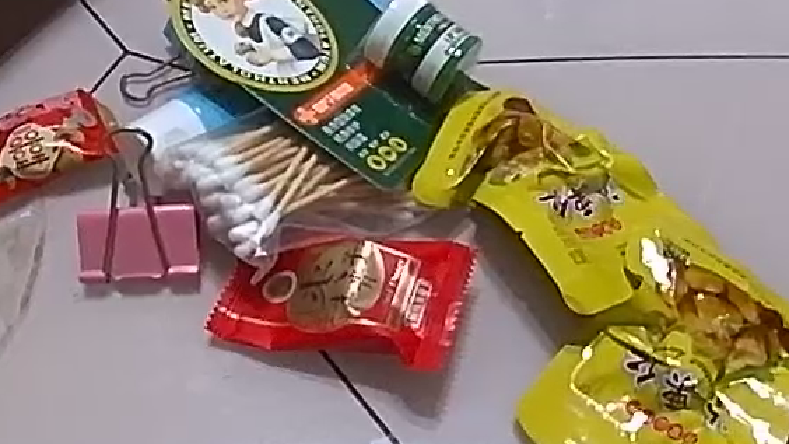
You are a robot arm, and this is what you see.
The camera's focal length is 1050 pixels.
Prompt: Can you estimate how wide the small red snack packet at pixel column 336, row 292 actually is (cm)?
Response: 3.7 cm

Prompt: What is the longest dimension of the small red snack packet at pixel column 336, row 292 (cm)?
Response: 7.9 cm

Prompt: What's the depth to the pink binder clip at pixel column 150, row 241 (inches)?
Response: 13.8 in

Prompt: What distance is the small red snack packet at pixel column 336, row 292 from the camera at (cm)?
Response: 33.0 cm

